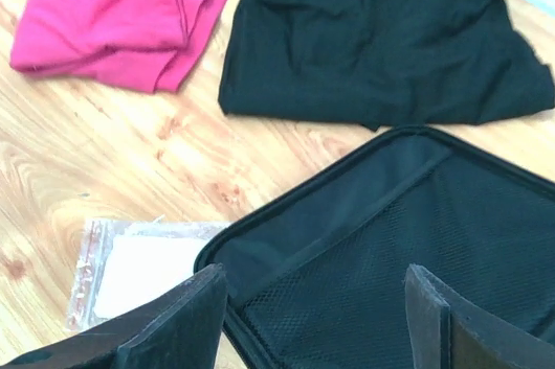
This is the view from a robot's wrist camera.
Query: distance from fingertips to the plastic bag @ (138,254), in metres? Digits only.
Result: 0.255
